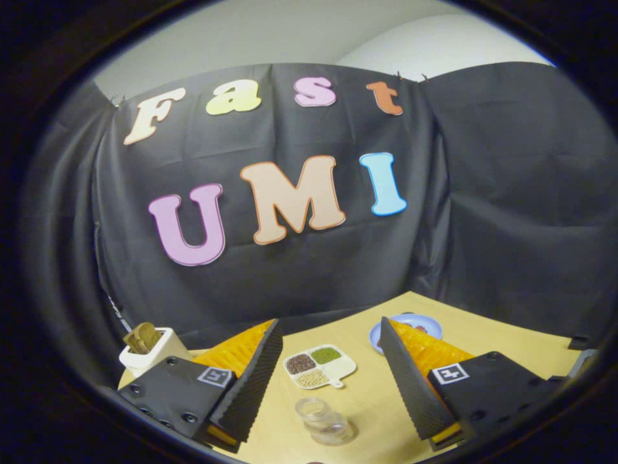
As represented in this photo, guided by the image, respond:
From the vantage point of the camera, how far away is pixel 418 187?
83.5cm

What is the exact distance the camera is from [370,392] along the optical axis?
0.916 feet

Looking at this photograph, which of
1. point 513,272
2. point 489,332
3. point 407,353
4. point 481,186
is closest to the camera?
point 407,353

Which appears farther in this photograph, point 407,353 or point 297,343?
point 297,343

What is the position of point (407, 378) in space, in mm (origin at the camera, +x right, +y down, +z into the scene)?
(42, 78, 66)

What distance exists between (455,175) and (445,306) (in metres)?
0.820

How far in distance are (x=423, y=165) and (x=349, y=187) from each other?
1.442 feet

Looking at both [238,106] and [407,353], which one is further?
[238,106]

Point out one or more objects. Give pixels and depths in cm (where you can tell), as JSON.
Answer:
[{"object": "white toaster", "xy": [151, 348]}, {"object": "wooden table", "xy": [486, 339], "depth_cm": 30.9}, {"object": "round pale blue coaster", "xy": [414, 319], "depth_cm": 48.4}, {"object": "white divided dish", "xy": [319, 366], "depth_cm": 37.9}, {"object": "small clear glass cup", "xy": [323, 419]}]

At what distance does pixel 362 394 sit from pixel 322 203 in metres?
0.640

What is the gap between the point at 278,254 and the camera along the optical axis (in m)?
0.675

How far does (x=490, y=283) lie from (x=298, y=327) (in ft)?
2.985

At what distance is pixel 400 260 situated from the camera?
0.776 m

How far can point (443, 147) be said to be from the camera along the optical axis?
3.087 feet

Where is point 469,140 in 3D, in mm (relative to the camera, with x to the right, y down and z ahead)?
(832, -590, 784)

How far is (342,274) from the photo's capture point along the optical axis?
0.728 metres

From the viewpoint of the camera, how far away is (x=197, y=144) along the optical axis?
615mm

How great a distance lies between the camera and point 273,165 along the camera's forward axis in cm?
67.0
